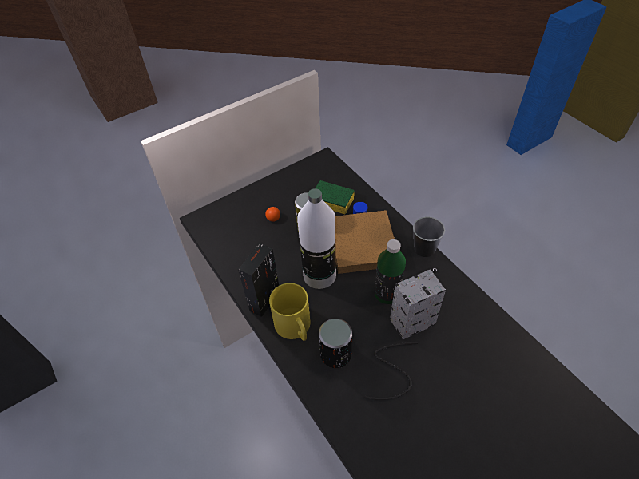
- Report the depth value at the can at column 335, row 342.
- ~3.5 ft
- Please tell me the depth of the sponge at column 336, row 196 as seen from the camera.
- ~4.7 ft
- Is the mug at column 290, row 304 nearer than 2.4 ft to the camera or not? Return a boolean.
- False
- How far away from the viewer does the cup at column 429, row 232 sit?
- ~4.4 ft
